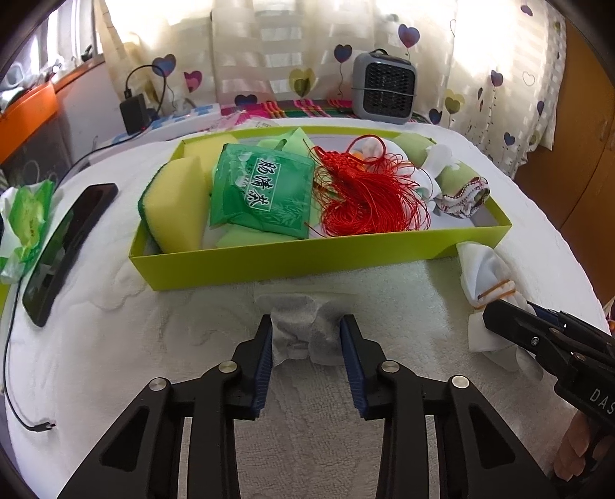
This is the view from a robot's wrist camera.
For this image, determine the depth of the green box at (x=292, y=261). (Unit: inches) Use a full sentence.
The depth of the green box at (x=292, y=261) is 5.0 inches.
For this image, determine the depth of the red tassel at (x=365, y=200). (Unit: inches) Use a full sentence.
The depth of the red tassel at (x=365, y=200) is 6.4 inches.
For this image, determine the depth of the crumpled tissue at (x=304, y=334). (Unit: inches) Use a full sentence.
The depth of the crumpled tissue at (x=304, y=334) is 4.2 inches.
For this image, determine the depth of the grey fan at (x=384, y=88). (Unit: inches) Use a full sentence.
The depth of the grey fan at (x=384, y=88) is 12.2 inches.
